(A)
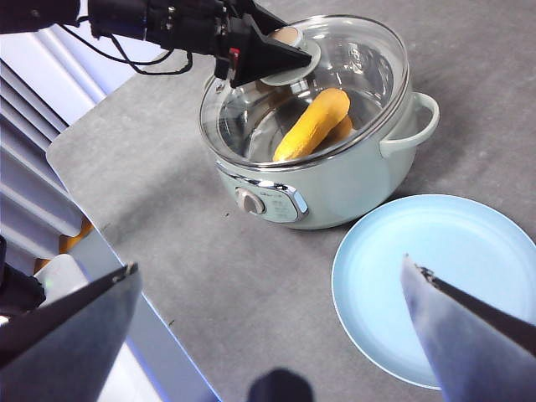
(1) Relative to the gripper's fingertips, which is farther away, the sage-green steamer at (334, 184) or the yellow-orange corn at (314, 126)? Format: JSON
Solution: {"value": "yellow-orange corn"}
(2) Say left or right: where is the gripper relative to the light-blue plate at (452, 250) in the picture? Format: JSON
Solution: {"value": "left"}
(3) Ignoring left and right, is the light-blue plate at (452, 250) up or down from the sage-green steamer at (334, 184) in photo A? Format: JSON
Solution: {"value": "down"}
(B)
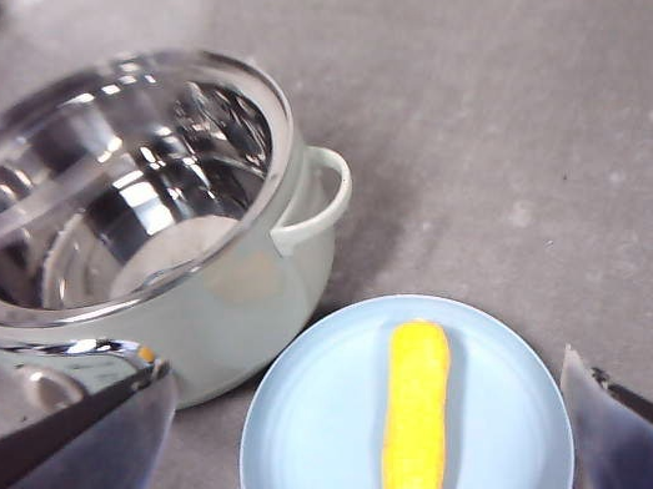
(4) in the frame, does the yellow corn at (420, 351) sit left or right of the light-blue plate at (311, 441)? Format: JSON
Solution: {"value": "right"}
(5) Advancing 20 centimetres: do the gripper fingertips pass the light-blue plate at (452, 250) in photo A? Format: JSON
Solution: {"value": false}
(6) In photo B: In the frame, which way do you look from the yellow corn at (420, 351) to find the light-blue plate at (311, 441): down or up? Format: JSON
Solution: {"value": "down"}
